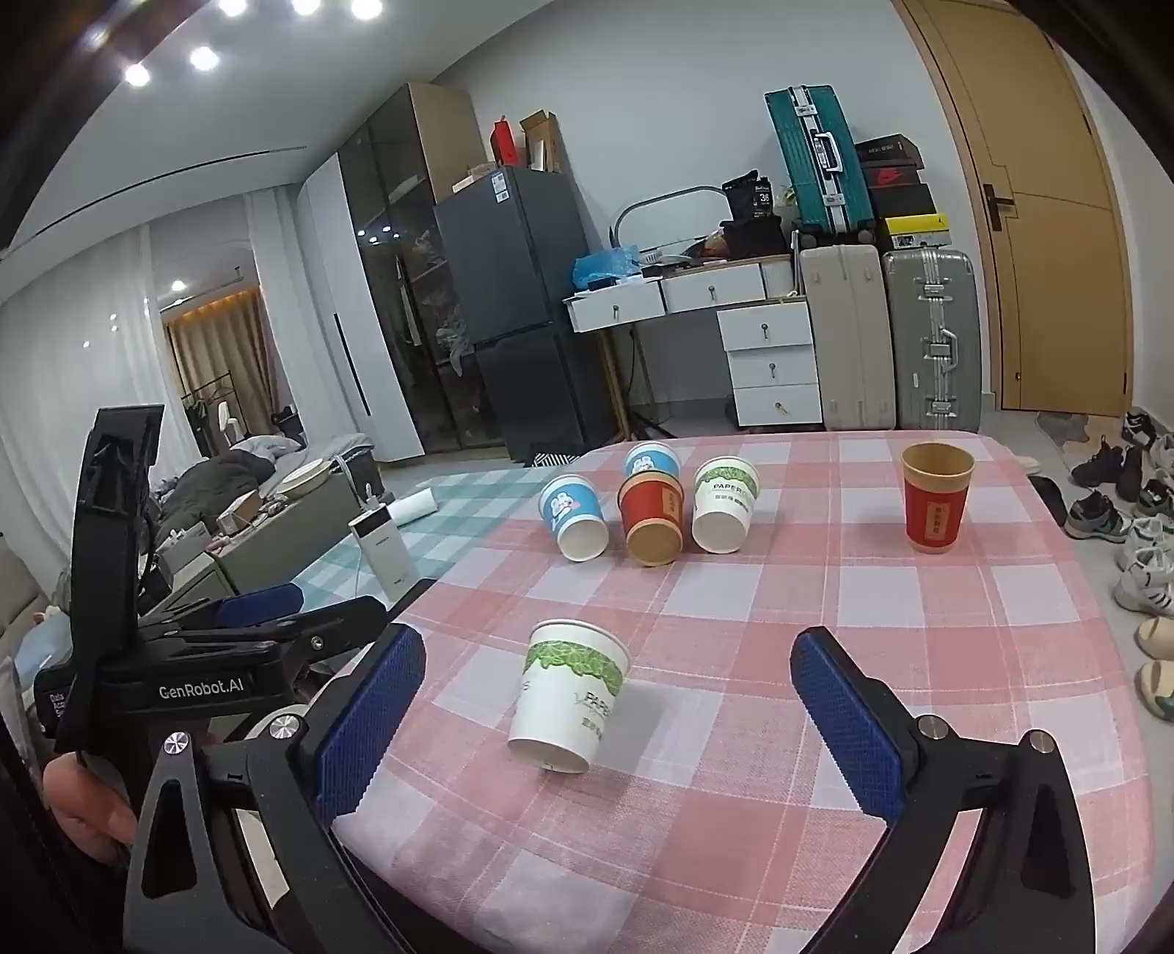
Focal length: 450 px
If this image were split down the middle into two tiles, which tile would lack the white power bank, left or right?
right
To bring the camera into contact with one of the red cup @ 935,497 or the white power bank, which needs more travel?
the white power bank
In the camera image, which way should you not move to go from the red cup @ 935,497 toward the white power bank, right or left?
right
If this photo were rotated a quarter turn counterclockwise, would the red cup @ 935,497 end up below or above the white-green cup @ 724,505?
above
